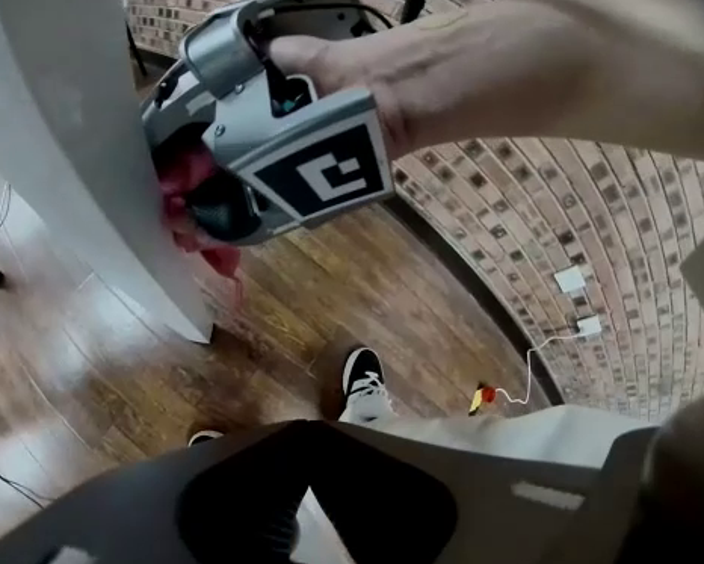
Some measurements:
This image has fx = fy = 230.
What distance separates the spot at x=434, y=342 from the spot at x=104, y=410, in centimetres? Just about 99.4 cm.
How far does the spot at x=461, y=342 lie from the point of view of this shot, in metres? I'd estimate 0.865 m.
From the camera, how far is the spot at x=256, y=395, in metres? The spot at x=256, y=395 sits about 0.473 m away.
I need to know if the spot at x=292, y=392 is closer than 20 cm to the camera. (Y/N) N
